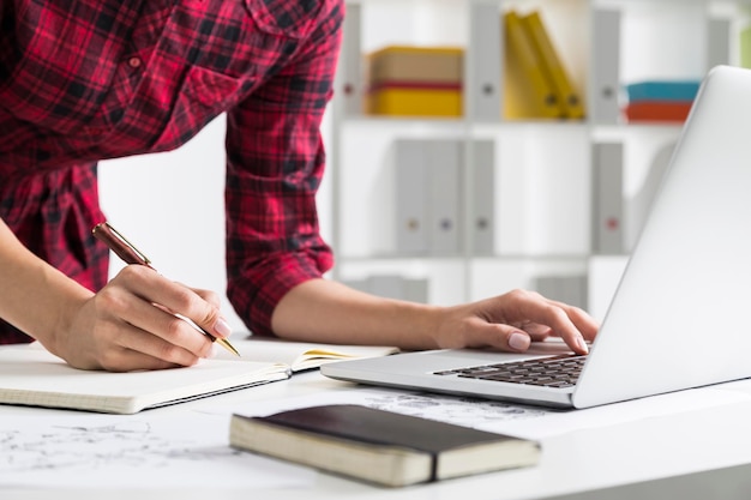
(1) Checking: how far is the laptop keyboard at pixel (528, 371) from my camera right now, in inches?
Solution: 54.4in
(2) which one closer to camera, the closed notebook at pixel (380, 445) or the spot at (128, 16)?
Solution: The closed notebook at pixel (380, 445)
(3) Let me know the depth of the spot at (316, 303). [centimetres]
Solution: 177.9cm
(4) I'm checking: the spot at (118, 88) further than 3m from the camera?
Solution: No
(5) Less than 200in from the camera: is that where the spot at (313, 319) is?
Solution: Yes
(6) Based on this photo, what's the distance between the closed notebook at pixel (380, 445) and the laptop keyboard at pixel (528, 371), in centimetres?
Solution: 36.1cm
